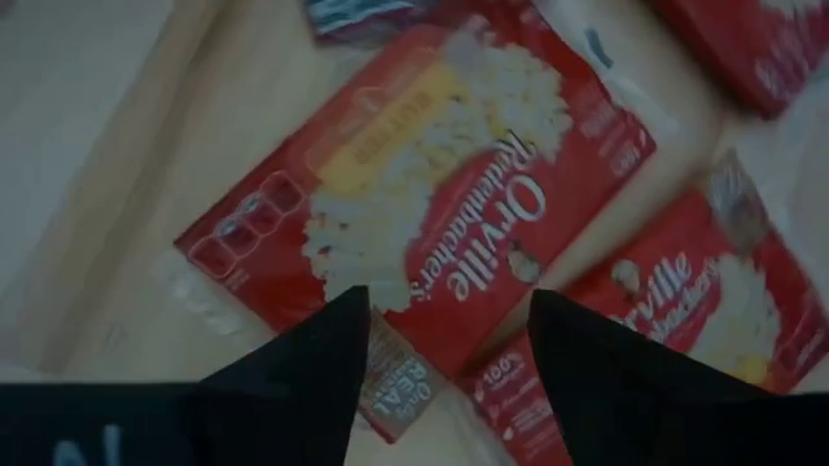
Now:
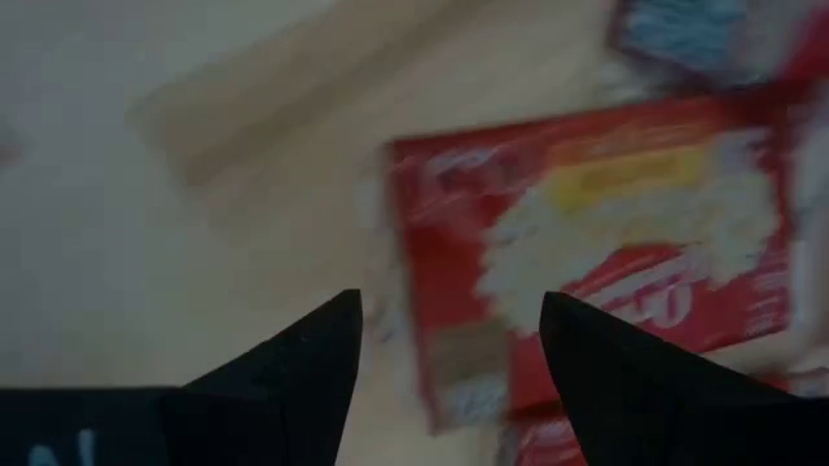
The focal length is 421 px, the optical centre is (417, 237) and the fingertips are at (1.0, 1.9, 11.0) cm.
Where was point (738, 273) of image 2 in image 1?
[562, 132]
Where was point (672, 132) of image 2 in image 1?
[405, 69]
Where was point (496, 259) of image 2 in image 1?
[326, 267]
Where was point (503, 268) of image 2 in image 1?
[339, 269]
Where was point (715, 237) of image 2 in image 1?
[513, 118]
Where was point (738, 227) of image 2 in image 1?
[526, 97]
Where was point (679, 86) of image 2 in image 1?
[393, 30]
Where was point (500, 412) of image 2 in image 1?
[441, 383]
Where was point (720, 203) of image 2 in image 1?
[494, 92]
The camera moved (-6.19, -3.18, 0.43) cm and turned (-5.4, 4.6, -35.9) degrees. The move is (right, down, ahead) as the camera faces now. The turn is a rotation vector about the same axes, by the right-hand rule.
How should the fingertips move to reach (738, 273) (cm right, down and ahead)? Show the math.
Same point in image 1: (562, 132)
Lens distortion: small
With the camera's turn undone = (562, 132) rotated by (5.4, -4.6, 35.9) degrees = (574, 190)
Disparity in x = 574 - 738 = -164 px
Pixels from centre = 574 - 417 = 157 px
Depth = (focal length * move right - pixels from centre * move ahead) / disparity = (421 * (-6.19) - 157 * 0.43) / (-164) = (-2605.99 - 67.51) / (-164) = -2673.5 / (-164) = 16.3 cm
Right of the camera: about 12.6 cm
Down from the camera: about 1.4 cm
Offset = (right, down, depth) - fingertips = (12.6, 1.4, 16.3) - (1.0, 1.9, 11.0) = (11.6, -0.5, 5.3) cm
Is that point where the fingertips would close? no
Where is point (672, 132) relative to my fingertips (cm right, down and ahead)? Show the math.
Same point in image 1: (405, 69)
Lens distortion: small
With the camera's turn undone = (405, 69) rotated by (5.4, -4.6, 35.9) degrees = (489, 40)
Disparity in x = 489 - 672 = -183 px
Pixels from centre = 489 - 417 = 72 px
Depth = (focal length * move right - pixels from centre * move ahead) / disparity = (421 * (-6.19) - 72 * 0.43) / (-183) = (-2605.99 - 30.96) / (-183) = -2636.95 / (-183) = 14.4 cm
Right of the camera: about 8.9 cm
Down from the camera: about -3.6 cm
Offset = (right, down, depth) - fingertips = (8.9, -3.6, 14.4) - (1.0, 1.9, 11.0) = (7.9, -5.5, 3.4) cm
Is that point where the fingertips would close? no
